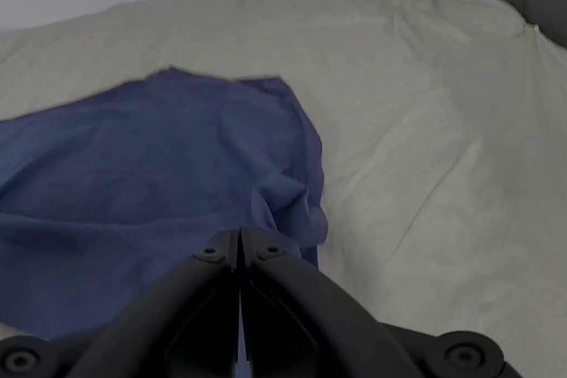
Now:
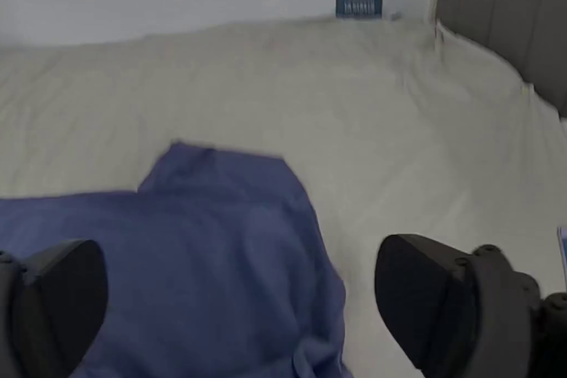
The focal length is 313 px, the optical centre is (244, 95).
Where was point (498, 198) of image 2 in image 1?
[509, 140]
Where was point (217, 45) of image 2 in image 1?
[198, 6]
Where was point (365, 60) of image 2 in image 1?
[355, 9]
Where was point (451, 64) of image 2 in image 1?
[442, 10]
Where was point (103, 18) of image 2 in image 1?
out of view
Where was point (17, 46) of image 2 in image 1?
out of view
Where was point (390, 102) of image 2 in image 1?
[387, 50]
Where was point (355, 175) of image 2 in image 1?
[365, 126]
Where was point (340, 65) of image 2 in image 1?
[330, 16]
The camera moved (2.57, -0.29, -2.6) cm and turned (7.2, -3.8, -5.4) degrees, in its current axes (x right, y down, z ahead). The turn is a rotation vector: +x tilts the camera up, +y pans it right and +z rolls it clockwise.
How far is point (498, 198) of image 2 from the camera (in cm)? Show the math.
In image 1: (509, 140)
Lens distortion: too large to triangulate
Depth ≈ 28.5 cm
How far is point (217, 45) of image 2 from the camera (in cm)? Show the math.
In image 1: (198, 6)
Lens distortion: small
With the camera's turn undone = (198, 6) rotated by (-7.2, 3.8, 5.4) degrees = (226, 45)
Parallax in x = 226 - 217 = 9 px, too small to triangulate
Depth ≈ 84.1 cm
